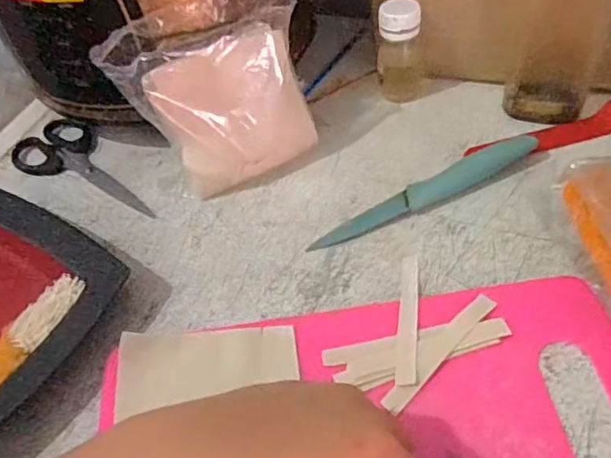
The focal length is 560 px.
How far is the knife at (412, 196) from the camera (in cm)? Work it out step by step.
Opposite edges: (307, 250), (535, 137)
Real size across the view ≈ 17.7 cm
Apparent size = √((535 − 307)² + (250 − 137)²) = 254 px
Depth = focal length × real size ÷ apparent size = 560 × 17.7 ÷ 254 = 39.0 cm
